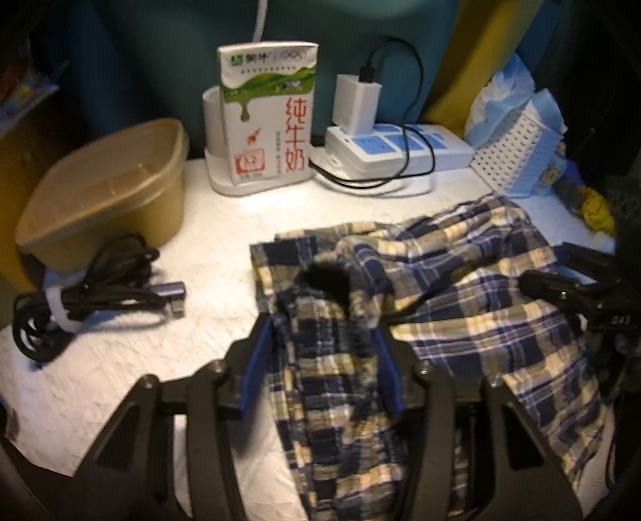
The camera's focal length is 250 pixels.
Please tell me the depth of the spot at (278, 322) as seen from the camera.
about 11.4 centimeters
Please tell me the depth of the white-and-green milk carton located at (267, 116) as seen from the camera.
about 14.4 centimeters
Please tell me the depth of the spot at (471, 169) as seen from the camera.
about 25.9 centimeters
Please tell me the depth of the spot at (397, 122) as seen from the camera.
about 24.1 centimeters
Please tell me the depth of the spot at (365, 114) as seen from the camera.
about 19.8 centimeters
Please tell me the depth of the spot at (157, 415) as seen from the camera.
about 5.4 centimeters
